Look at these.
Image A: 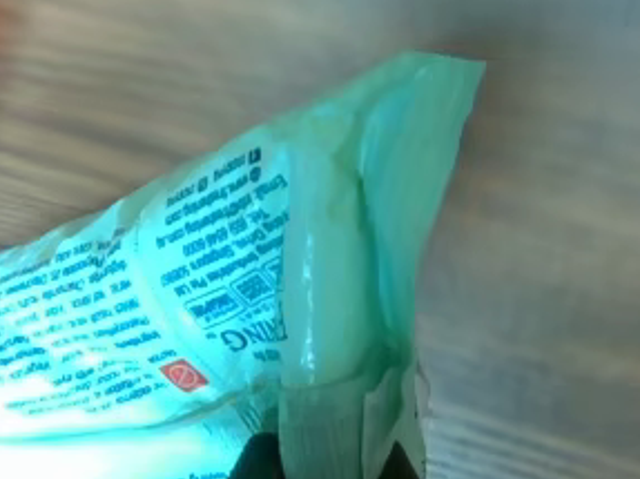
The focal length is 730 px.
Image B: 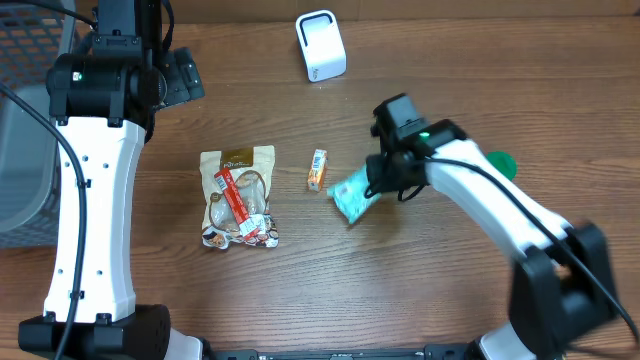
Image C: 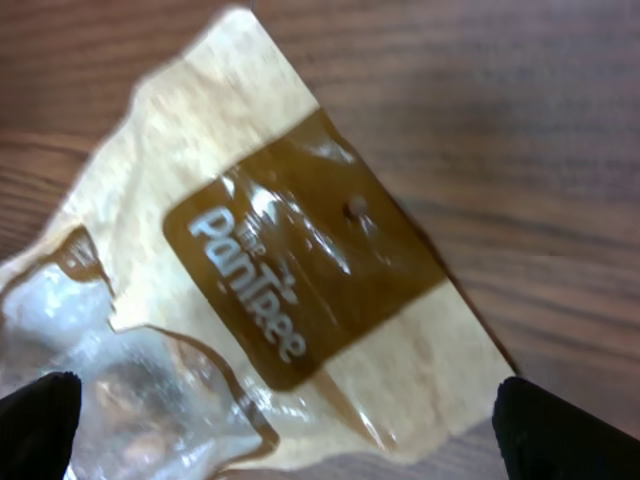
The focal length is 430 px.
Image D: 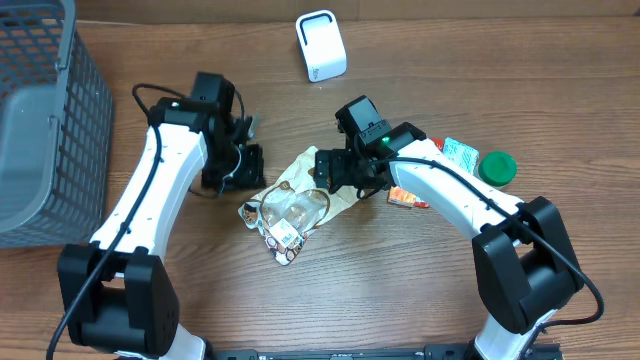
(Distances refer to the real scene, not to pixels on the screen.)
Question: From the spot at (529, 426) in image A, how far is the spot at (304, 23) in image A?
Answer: ~10.8 cm

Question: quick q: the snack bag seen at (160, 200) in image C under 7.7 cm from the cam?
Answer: no

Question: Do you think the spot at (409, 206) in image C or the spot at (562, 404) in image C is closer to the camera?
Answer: the spot at (562, 404) in image C

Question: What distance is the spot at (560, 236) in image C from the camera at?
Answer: ~13.0 cm

